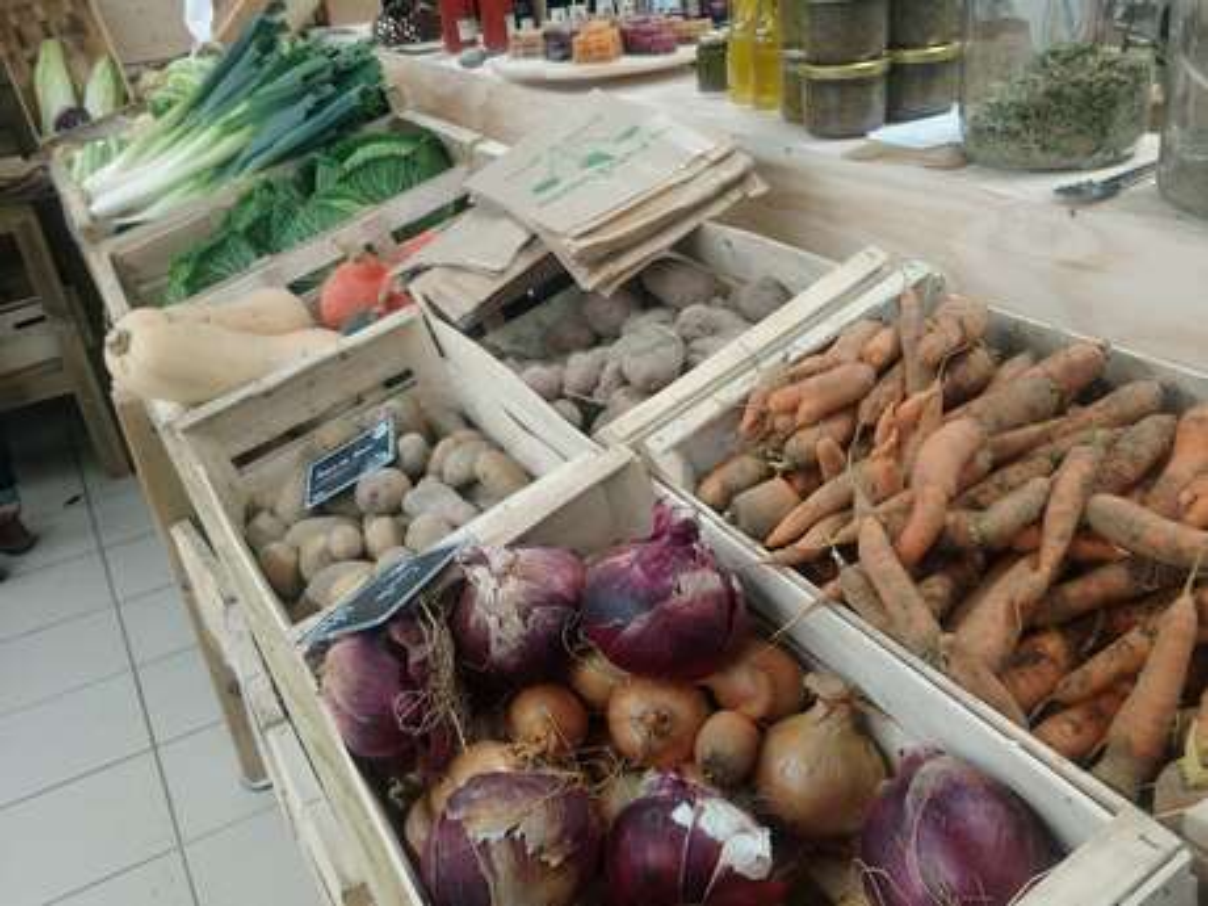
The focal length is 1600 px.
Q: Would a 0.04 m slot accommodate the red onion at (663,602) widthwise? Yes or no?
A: No
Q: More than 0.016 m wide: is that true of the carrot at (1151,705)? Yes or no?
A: Yes
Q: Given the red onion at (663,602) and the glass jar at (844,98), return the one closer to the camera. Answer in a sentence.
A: Of the red onion at (663,602) and the glass jar at (844,98), nearest the camera position is the red onion.
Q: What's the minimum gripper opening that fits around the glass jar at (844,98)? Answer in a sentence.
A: The real width of the glass jar at (844,98) is roughly 0.07 m.
